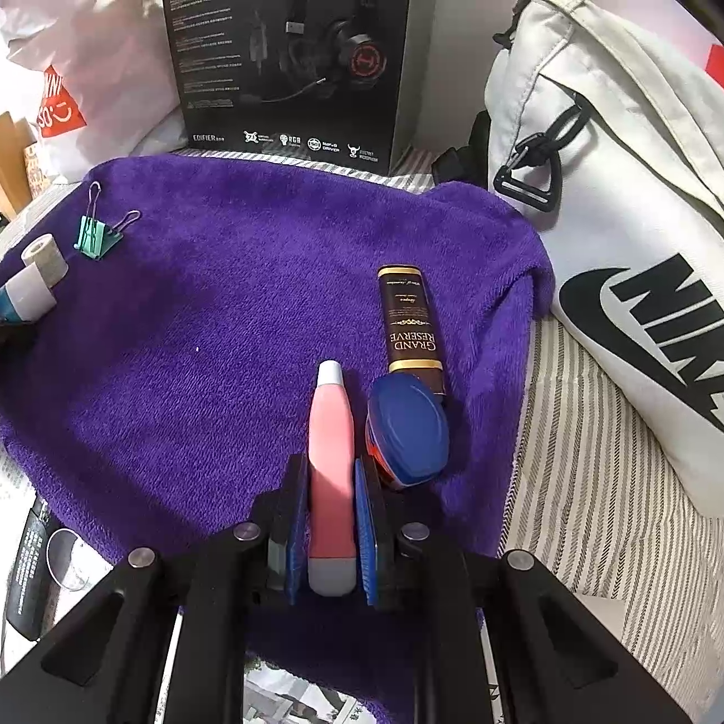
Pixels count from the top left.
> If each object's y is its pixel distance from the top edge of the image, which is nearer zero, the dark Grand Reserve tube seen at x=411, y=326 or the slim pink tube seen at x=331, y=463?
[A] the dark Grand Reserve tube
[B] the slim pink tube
[A]
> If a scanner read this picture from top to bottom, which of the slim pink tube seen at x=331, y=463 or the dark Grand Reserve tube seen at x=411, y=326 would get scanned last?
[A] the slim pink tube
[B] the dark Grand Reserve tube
[A]
